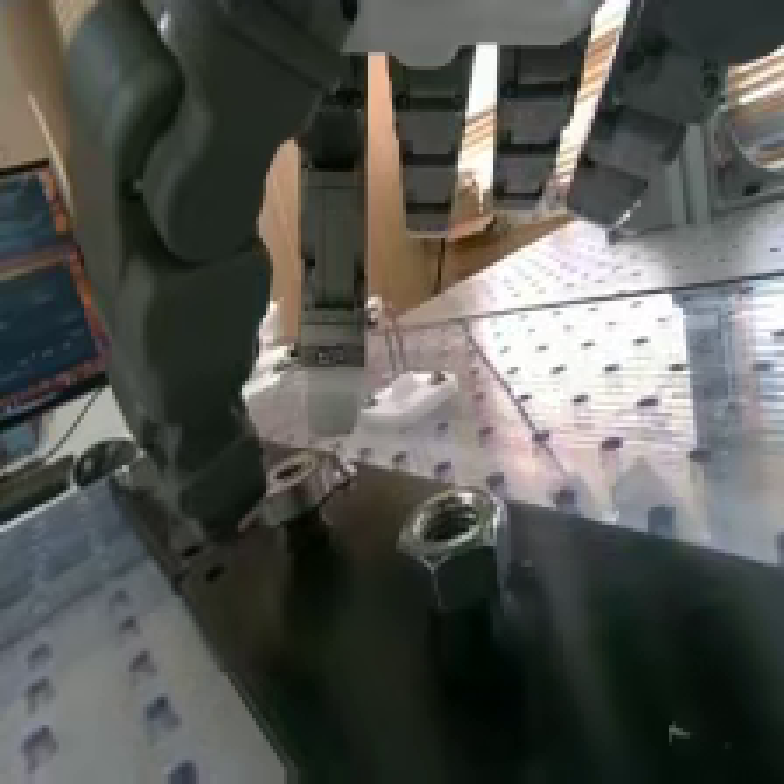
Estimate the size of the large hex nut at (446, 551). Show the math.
Physical size ≈ 1.7 cm
Edges: (400, 551), (495, 551)
Apparent size = 495 - 400 = 95 px
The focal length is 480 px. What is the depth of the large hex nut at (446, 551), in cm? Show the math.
Distance = focal length × physical size / apparent size = 480 × 1.7 / 95 = 8.6 cm
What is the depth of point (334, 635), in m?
0.10
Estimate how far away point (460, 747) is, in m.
0.07
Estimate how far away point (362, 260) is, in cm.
14.3
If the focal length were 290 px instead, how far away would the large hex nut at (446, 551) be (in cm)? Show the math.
Distance = focal length × physical size / apparent size = 290 × 1.7 / 95 = 5.2 cm
